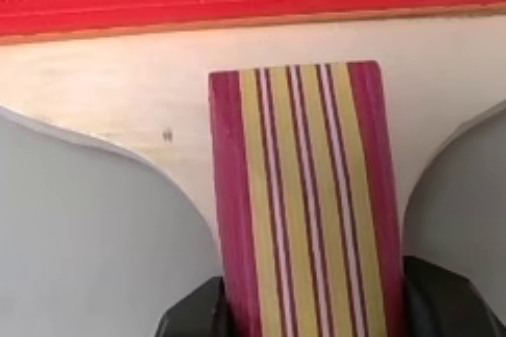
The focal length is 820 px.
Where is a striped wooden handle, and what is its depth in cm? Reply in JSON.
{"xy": [305, 173], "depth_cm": 11.8}
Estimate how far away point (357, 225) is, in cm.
11.7
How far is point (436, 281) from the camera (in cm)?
11.4
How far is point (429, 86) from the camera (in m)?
0.134
